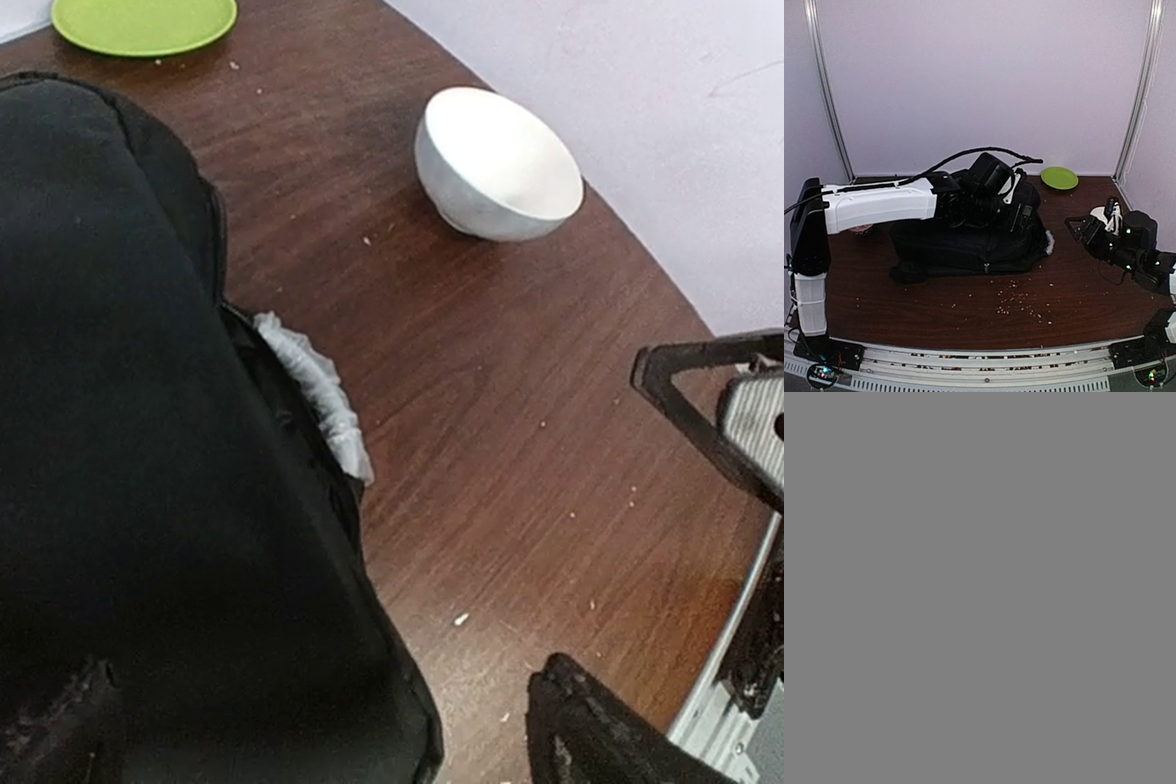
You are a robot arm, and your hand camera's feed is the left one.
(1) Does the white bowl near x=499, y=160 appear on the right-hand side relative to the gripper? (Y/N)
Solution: Y
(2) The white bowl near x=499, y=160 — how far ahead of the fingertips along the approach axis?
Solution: About 13.1 inches, forward only.
